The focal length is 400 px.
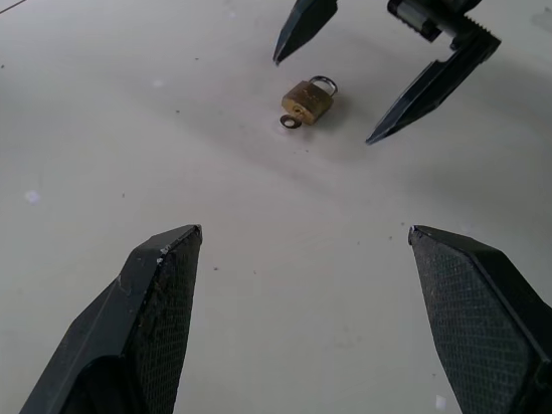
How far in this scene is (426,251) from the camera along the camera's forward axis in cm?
9.4

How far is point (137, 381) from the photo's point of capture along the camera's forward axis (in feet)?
0.197

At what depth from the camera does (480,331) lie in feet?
0.230

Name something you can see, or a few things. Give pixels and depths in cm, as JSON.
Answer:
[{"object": "padlock", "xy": [310, 101], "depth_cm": 23.7}]

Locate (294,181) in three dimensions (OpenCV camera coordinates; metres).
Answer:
(0.010, -0.014, 0.219)

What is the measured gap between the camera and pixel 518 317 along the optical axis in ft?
0.207

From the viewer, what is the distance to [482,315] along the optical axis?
7.0 centimetres

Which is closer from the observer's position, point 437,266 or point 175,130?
point 437,266

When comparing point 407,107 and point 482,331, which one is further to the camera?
point 407,107

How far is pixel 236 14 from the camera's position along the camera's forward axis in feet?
0.940

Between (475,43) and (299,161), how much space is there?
10.5 cm

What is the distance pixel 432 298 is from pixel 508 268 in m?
0.021

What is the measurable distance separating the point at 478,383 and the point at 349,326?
10.0 cm

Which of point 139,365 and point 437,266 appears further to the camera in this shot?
point 437,266

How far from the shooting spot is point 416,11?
199 millimetres

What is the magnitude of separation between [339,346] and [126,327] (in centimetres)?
12.0

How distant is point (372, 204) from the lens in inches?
8.59

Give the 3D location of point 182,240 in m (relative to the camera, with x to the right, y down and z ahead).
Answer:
(-0.020, 0.007, 0.085)
